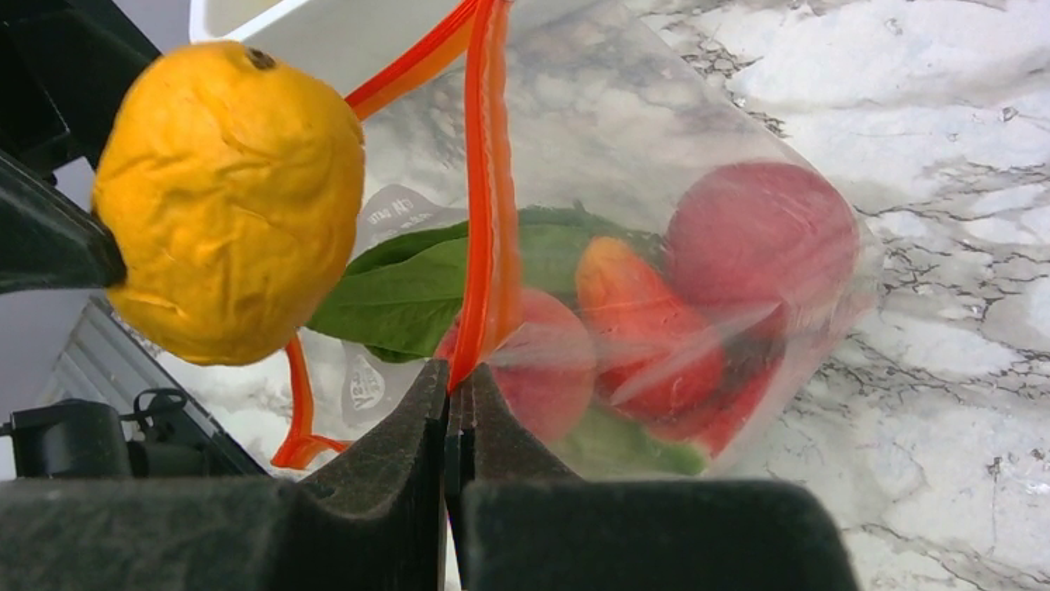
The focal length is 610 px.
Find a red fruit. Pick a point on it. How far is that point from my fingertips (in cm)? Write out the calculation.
Where the fingertips would meet: at (457, 372), depth ≈ 14.9 cm
Red fruit: at (661, 355), depth ≈ 24.3 cm
Forward = object depth − fingertip depth = 24.3 − 14.9 = 9.4 cm
Right of the fingertips ≈ 7.7 cm
Down from the fingertips ≈ 0.5 cm
Distance = √(forward² + right² + down²) = √(9.4² + 7.7² + 0.5²) = 12.2 cm
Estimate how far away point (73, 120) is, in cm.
19.1
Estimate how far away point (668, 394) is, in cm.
24.5
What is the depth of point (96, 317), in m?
0.67
